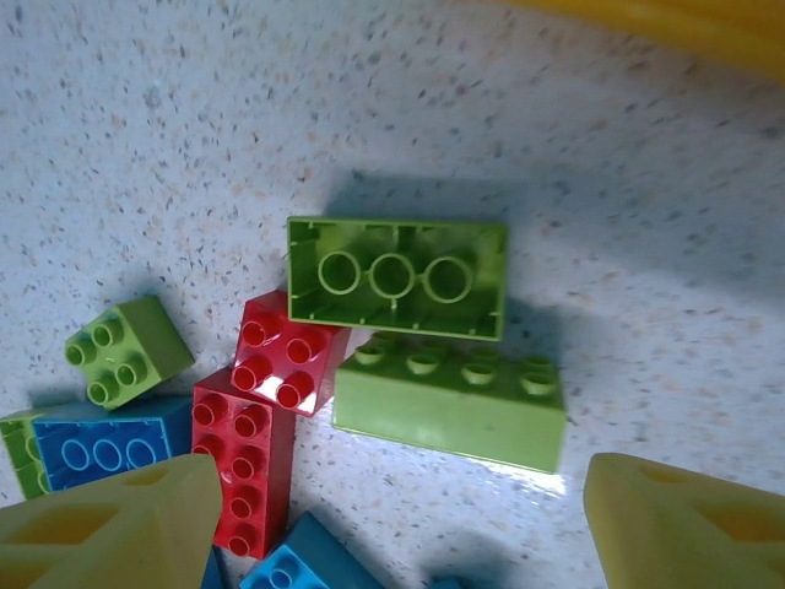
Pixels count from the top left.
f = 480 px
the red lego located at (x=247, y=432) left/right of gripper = Left
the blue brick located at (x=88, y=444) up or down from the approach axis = Down
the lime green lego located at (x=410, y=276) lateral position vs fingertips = Right: 0.1 inches
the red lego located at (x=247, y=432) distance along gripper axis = 2.3 inches
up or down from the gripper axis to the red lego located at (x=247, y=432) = Down
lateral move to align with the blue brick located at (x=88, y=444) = Left: 4.8 inches
